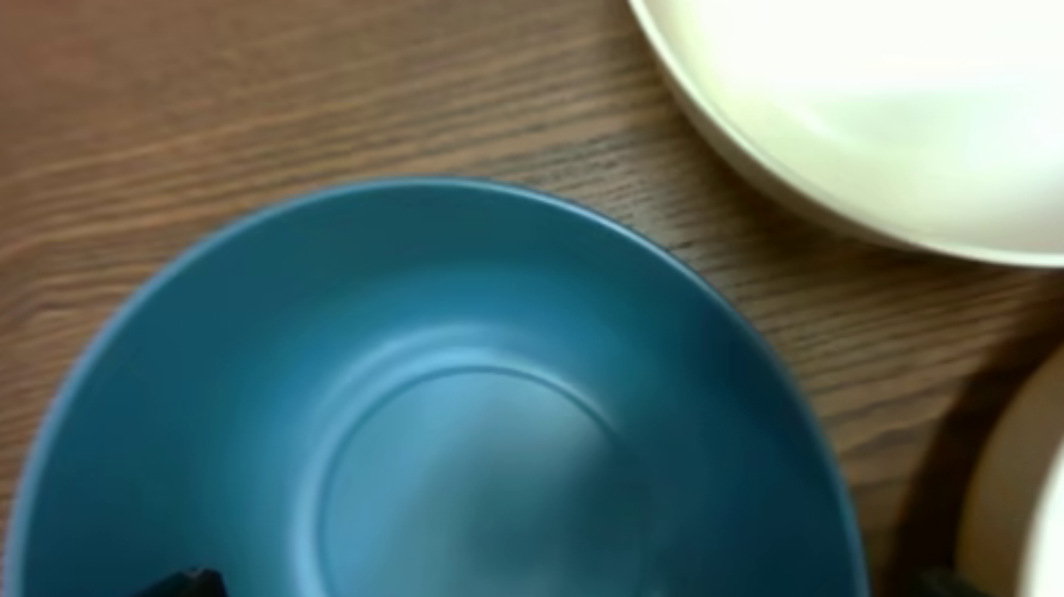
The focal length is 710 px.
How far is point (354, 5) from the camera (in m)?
0.202
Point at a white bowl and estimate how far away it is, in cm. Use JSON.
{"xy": [993, 112], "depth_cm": 18.4}
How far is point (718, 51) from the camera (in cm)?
19.1
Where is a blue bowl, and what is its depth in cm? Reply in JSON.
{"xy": [426, 412], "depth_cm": 19.8}
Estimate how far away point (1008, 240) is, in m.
0.168
